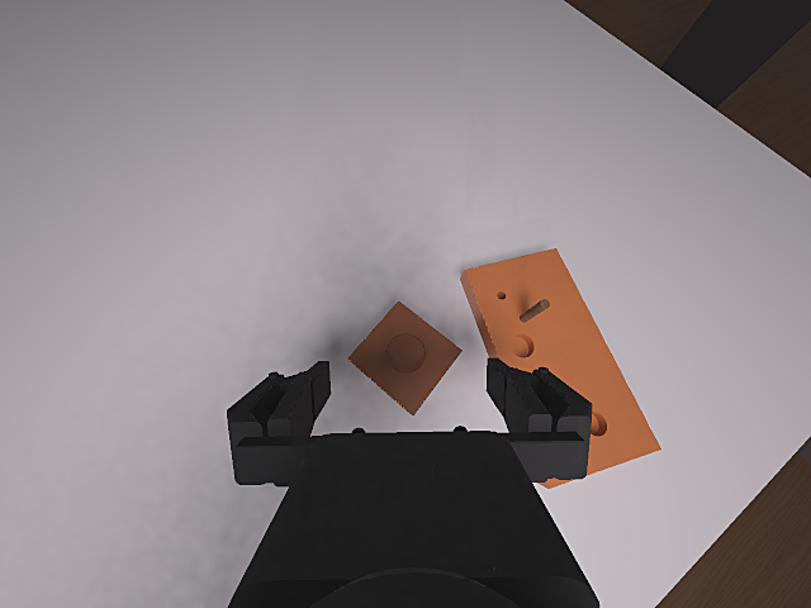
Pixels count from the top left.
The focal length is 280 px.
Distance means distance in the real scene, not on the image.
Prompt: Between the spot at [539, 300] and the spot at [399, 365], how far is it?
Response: 0.134 metres.

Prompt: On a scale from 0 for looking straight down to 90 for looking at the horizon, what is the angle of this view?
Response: 20°.

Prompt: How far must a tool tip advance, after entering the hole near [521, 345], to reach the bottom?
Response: 0.010 metres.

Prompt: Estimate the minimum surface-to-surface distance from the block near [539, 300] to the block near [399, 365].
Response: 0.030 metres.

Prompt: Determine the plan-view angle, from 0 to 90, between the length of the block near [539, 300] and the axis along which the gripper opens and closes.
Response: 76°.

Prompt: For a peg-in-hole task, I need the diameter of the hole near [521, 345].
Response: 0.020 metres.

